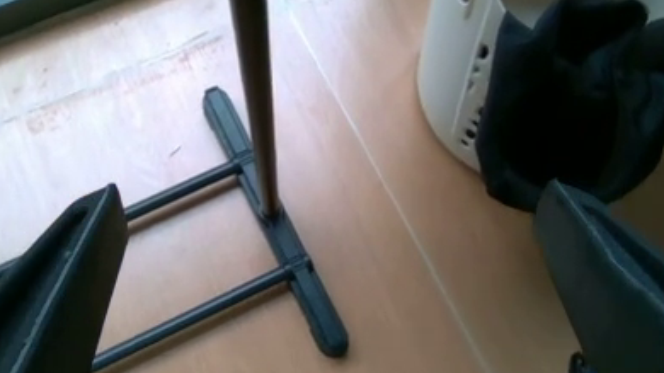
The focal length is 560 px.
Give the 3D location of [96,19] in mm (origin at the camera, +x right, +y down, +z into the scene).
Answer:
(-330, -233, 767)

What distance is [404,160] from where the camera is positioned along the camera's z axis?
727mm

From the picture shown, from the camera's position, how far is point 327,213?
2.272 feet

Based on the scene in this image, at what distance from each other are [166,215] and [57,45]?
0.297 meters

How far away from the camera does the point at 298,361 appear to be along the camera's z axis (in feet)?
2.044

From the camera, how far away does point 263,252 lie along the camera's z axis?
0.665m

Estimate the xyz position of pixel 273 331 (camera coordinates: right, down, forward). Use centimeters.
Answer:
(-6.9, 16.9, 63.4)

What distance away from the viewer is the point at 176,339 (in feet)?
2.040

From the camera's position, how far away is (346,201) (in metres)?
0.701

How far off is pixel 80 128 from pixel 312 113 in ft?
0.992

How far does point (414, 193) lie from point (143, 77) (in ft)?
1.278

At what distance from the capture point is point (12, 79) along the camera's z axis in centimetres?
72.5

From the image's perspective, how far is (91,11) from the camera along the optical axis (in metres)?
0.771

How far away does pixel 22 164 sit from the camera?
68.1cm

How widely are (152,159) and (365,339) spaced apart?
0.346 meters

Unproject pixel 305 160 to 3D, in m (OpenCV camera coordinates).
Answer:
(-0.035, -0.032, 0.715)

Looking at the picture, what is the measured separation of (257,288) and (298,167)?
0.167 meters

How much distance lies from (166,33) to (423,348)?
0.538 metres
